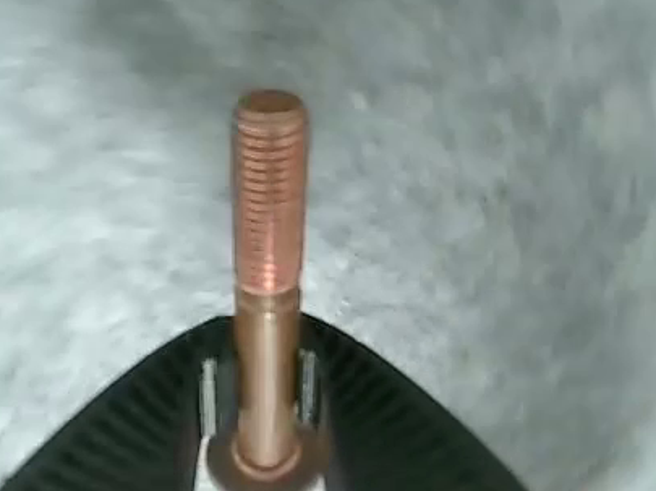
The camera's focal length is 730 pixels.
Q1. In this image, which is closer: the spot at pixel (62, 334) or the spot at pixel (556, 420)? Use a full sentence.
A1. Of the spot at pixel (62, 334) and the spot at pixel (556, 420), nearest the camera position is the spot at pixel (62, 334).

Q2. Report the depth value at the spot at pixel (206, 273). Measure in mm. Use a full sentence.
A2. The spot at pixel (206, 273) has a depth from the camera of 168 mm.

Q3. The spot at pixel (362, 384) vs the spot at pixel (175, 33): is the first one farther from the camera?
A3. no

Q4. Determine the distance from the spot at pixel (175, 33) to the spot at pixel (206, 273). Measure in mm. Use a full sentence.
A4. The estimated distance from the spot at pixel (206, 273) to the spot at pixel (175, 33) is 57 mm.

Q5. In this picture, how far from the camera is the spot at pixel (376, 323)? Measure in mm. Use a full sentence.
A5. The distance from the camera to the spot at pixel (376, 323) is 181 mm.

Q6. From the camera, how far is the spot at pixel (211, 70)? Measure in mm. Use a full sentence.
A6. In camera coordinates, the spot at pixel (211, 70) has a depth of 140 mm.

